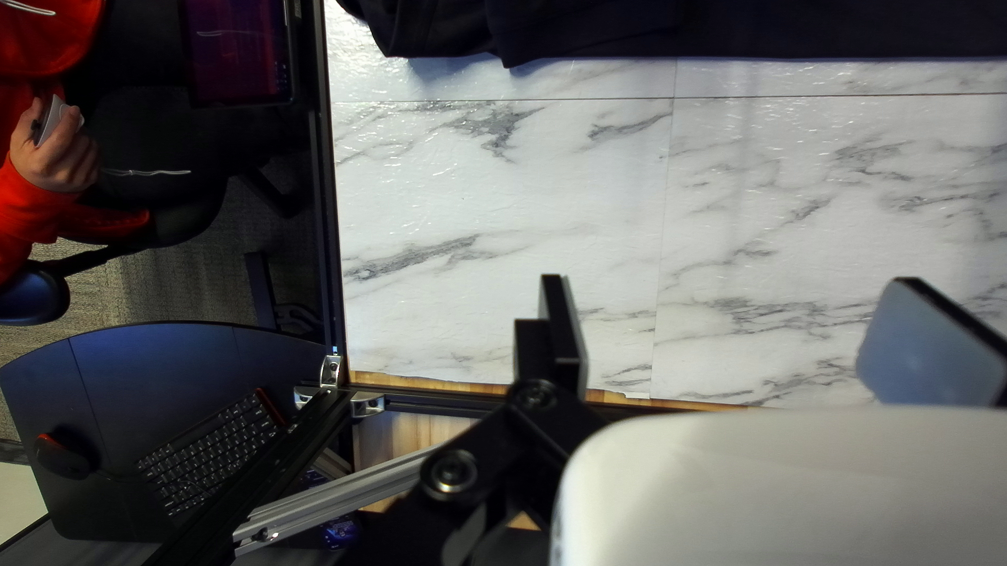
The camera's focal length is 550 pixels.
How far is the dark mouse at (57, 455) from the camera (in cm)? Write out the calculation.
Actual size ≈ 10.0 cm
Endpoints: (34, 446), (92, 471)
Apparent size = √((92 − 34)² + (471 − 446)²) = 63 px
Distance from the camera = focal length × actual size ÷ apparent size = 550 × 10.0 ÷ 63 = 87.3 cm
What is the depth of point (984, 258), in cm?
45.3
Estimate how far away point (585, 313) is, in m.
0.52
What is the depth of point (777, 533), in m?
0.06
